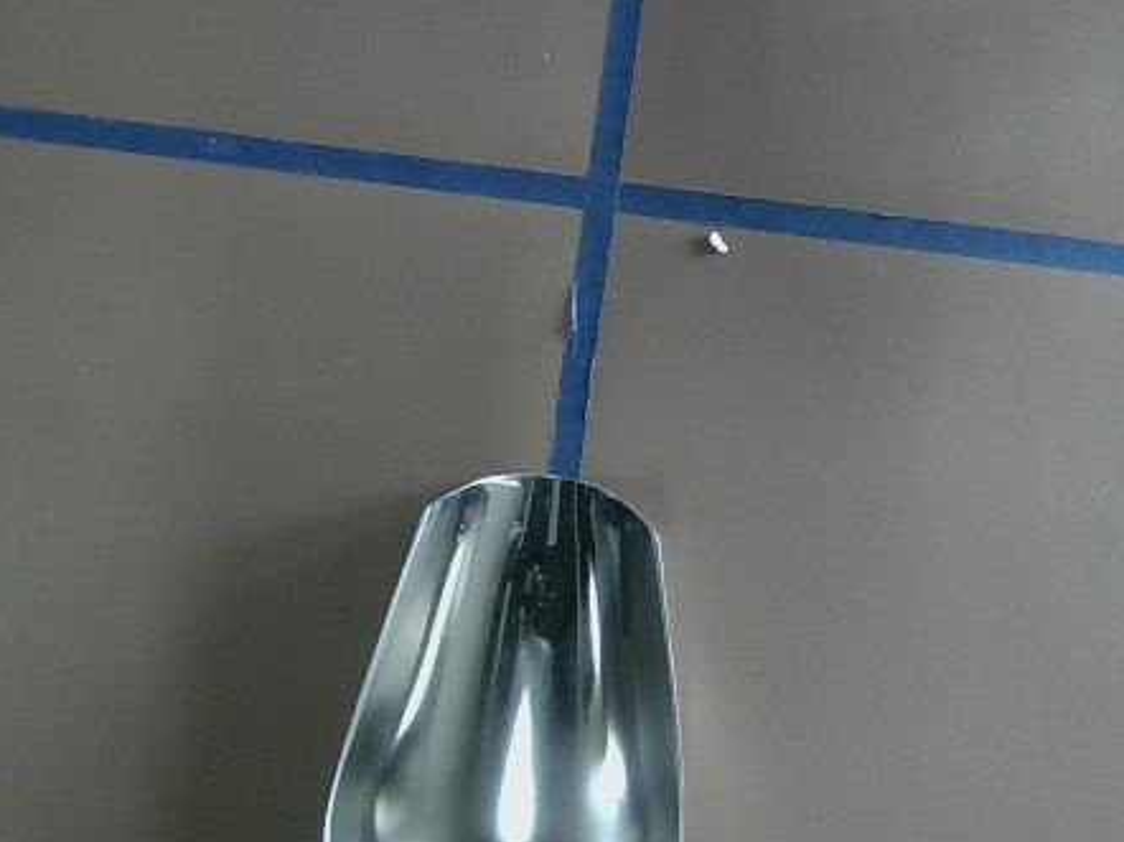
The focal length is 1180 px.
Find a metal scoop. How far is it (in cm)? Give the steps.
Pixel: (504, 833)
Endpoints: (347, 741), (677, 741)
Size in the image = 677 - 347 = 330 px
Physical size ~ 9.4 cm
Depth = focal length * physical size / size in the image = 1180 * 9.4 / 330 = 33.6 cm
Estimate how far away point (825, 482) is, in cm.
36.6
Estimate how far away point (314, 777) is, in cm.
36.2
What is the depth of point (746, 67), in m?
0.371
